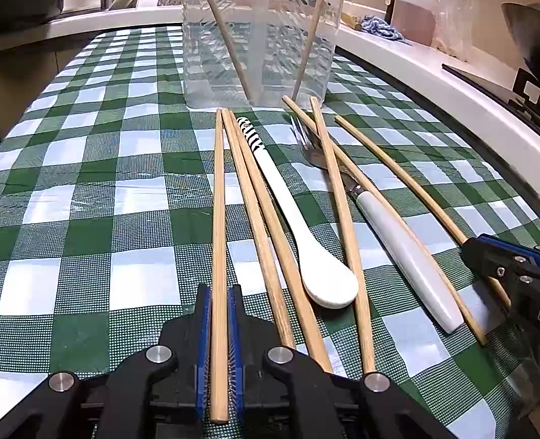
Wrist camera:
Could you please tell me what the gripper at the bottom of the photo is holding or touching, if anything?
A thin wooden stick, between its fingers.
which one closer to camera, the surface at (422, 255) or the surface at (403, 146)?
The surface at (422, 255).
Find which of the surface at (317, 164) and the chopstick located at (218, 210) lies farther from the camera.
The surface at (317, 164).
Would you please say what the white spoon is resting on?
The white spoon is lying on a green and white checkered cloth.
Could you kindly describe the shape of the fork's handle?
The fork's handle is long and straight, and wider than its neck.
